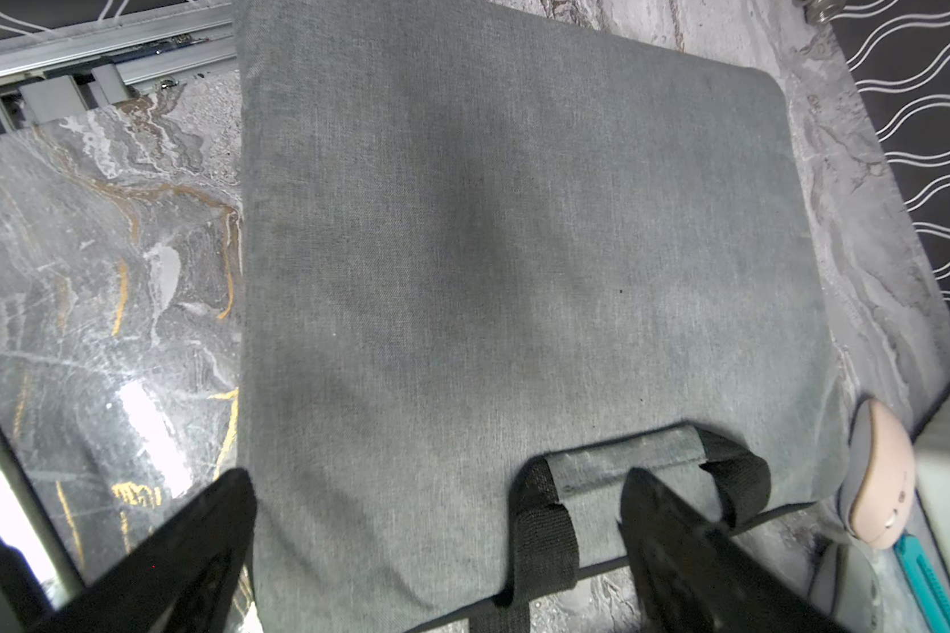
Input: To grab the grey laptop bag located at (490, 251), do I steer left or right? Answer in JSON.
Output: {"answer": "right"}
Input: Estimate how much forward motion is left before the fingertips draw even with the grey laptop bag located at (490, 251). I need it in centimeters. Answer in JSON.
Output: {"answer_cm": 11.8}
